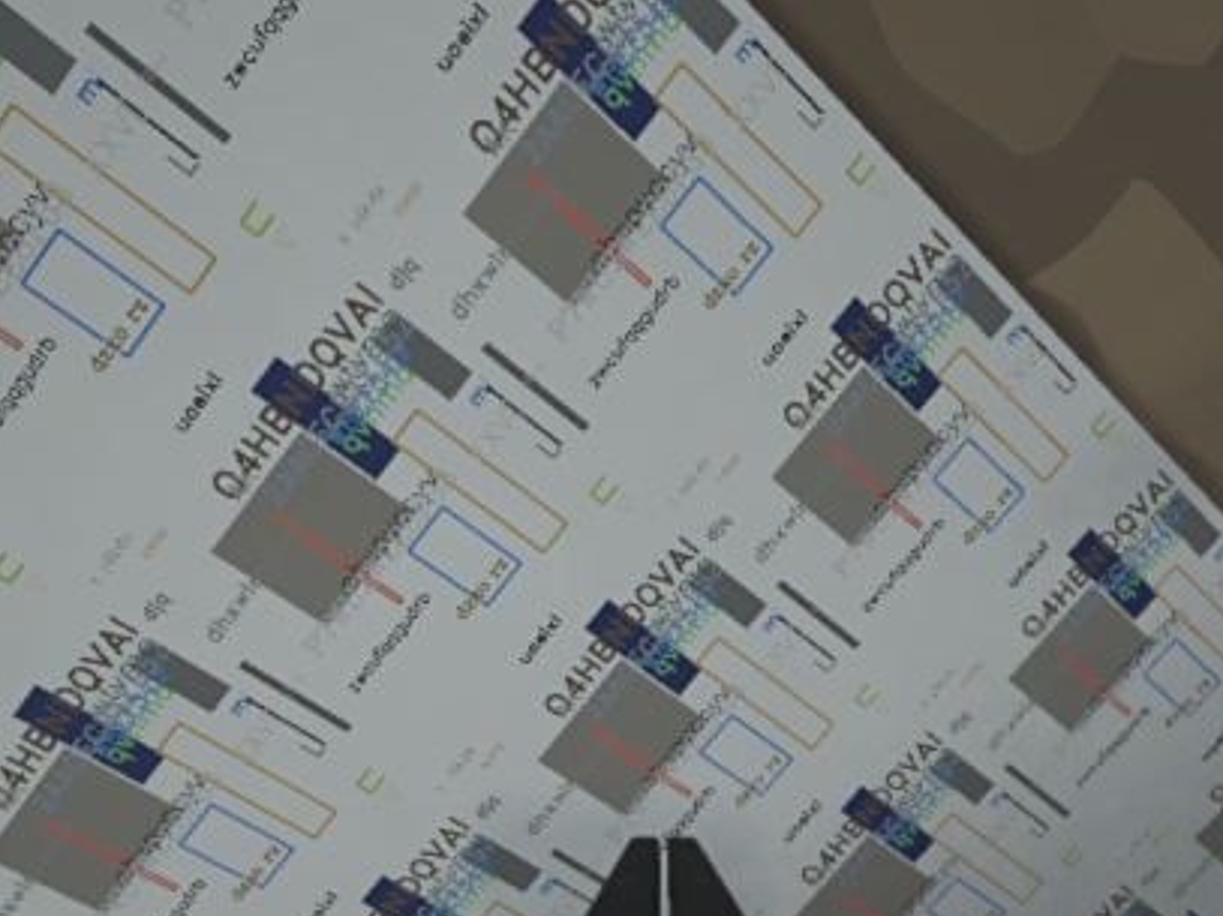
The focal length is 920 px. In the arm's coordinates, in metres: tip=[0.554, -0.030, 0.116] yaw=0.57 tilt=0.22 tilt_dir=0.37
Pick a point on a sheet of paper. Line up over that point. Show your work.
Sheet of paper: at (425, 518)
Spot straight below the gripper: (610, 714)
Offset right in the image ≈ -0.030 m
Offset up in the image ≈ 0.038 m
Image right, in the arm's axes = (cos(yaw), sin(yaw)) = (cos(0.57), sin(0.57)) = (0.842, 0.540)
Image up, in the arm's axes = (-sin(yaw), cos(yaw)) = (-0.540, 0.842)
Move = offset right × image right + offset up × image up = -0.030 × (0.842, 0.540) + 0.038 × (-0.540, 0.842) = (-0.046, 0.016) m
Target = tip + move = (0.554, -0.030) + (-0.046, 0.016) = (0.508, -0.014) m
Length of the move = √((-0.046)² + 0.016²) = 0.049 m
Already lined up (within 0.02 m)? 0.049 ≥ 0.02, so no
